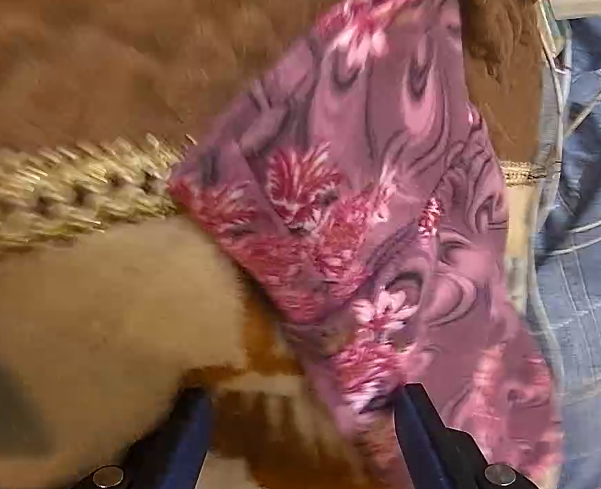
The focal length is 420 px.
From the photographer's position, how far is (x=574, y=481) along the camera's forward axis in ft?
1.182

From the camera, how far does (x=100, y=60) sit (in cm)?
6.8

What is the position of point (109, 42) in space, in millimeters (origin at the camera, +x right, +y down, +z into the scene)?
(-36, -40, 69)

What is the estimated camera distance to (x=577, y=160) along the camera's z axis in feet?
1.144

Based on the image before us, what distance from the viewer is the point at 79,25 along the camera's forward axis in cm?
6.4

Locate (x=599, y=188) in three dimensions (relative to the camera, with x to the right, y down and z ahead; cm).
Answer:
(29.6, -6.1, 33.9)

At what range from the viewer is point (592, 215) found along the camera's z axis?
1.119ft

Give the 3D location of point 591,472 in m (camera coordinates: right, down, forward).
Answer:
(0.345, 0.259, 0.354)

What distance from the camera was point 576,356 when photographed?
1.167 ft

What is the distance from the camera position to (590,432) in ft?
1.163

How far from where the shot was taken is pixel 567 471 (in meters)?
0.362

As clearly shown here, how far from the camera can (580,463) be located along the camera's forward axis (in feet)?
1.174
